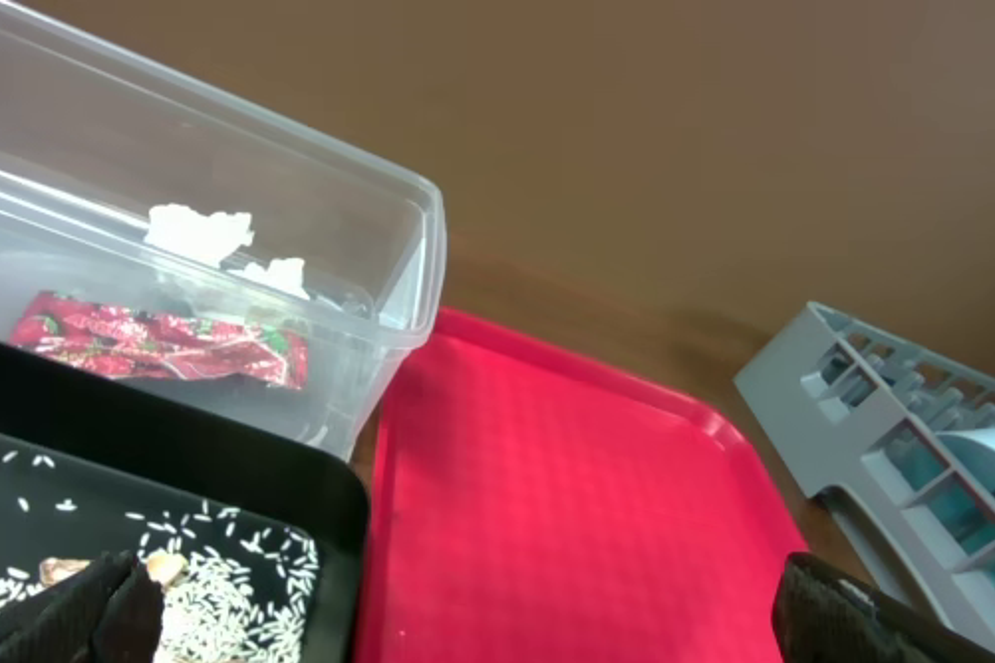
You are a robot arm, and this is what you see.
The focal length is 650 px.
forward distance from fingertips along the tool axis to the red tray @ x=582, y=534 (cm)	21.3
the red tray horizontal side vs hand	right
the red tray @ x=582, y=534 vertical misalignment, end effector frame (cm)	down 17.8
